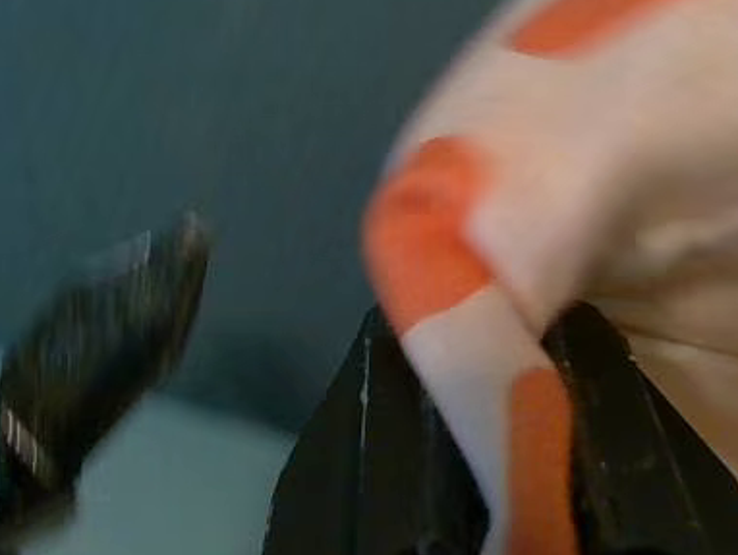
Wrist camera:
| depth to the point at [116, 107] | 38.1 centimetres |
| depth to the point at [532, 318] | 7.0 centimetres |
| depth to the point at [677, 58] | 7.7 centimetres |
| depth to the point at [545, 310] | 7.1 centimetres |
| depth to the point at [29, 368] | 16.1 centimetres |
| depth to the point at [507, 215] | 7.1 centimetres |
